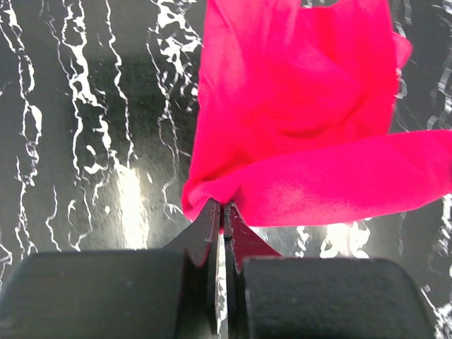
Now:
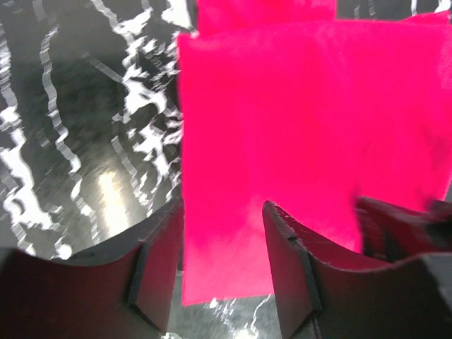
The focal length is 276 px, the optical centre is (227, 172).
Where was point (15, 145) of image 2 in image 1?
[81, 42]
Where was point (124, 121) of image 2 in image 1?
[155, 32]
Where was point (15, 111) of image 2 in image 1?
[84, 19]
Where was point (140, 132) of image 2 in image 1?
[166, 41]
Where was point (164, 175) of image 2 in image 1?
[180, 74]
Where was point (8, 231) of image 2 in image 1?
[68, 104]
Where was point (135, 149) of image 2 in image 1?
[161, 53]
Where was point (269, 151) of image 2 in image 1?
[255, 54]
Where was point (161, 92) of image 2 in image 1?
[182, 14]
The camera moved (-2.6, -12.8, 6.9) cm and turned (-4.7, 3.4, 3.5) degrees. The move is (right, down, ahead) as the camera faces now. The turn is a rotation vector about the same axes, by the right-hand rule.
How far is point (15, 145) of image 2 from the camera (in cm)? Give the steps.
Match in image 1: (81, 42)
Lens distortion: small
Without the rotation = (81, 42) rotated by (4.7, -3.4, -3.5) degrees = (43, 18)
Shift in y = 18 - 145 = -127 px
Pixels from centre = 18 - 172 = -154 px
Depth = (focal length · move down - pixels from centre · move ahead) / shift = (276 · (-12.8) - (-154) · 6.9) / (-127) = (-3532.8 - (-1062.6)) / (-127) = -2470.2 / (-127) = 19.5 cm
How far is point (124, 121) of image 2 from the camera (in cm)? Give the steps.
Match in image 1: (155, 32)
Lens distortion: small
Without the rotation = (155, 32) rotated by (4.7, -3.4, -3.5) degrees = (124, 5)
Shift in y = 5 - 121 = -116 px
Pixels from centre = 5 - 172 = -167 px
Depth = (focal length · move down - pixels from centre · move ahead) / shift = (276 · (-12.8) - (-167) · 6.9) / (-116) = (-3532.8 - (-1152.3)) / (-116) = -2380.5 / (-116) = 20.5 cm
